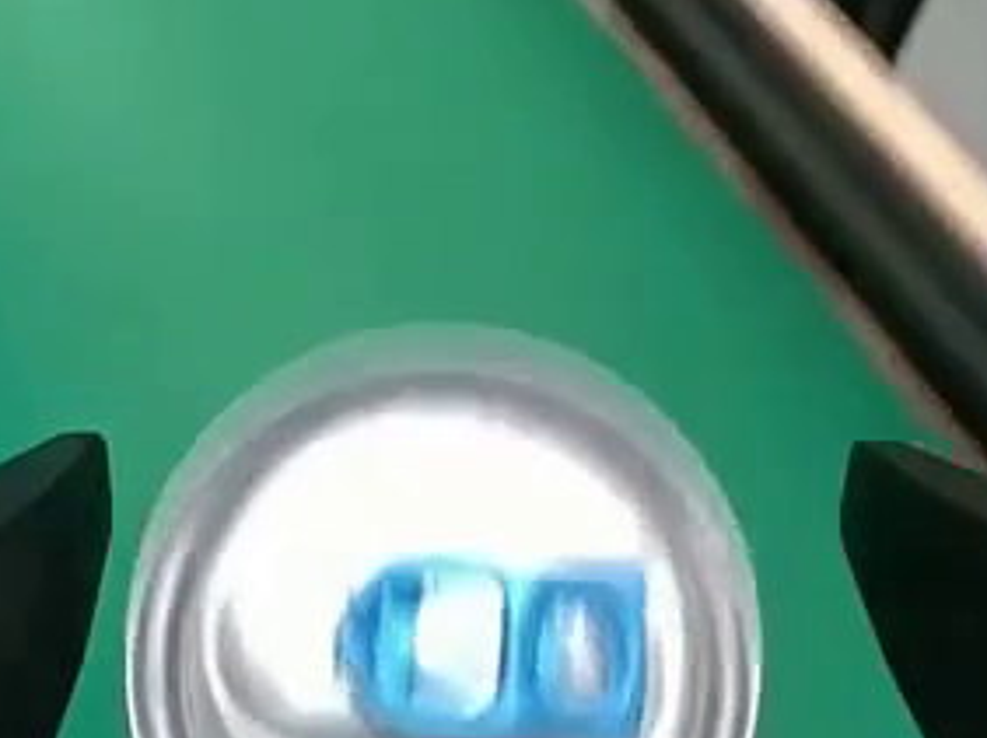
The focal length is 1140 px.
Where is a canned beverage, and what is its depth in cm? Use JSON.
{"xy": [446, 624], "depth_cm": 9.4}
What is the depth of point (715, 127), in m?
0.28
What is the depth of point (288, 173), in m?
0.28
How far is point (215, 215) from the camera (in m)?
0.28
